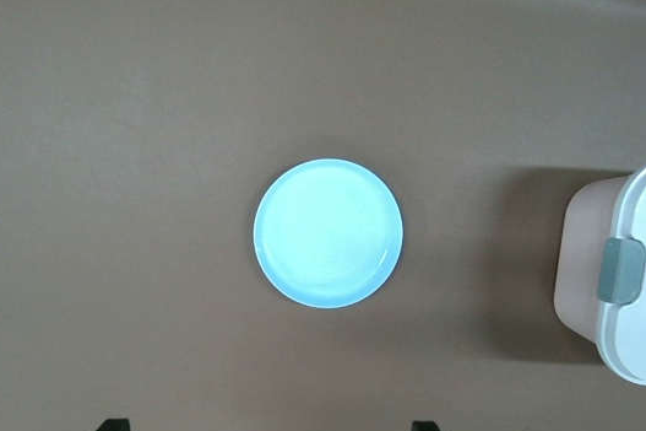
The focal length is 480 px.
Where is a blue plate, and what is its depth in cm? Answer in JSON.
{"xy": [327, 229], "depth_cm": 60.6}
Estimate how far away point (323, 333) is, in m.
0.633
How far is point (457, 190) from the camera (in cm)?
60.9
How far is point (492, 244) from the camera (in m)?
0.621
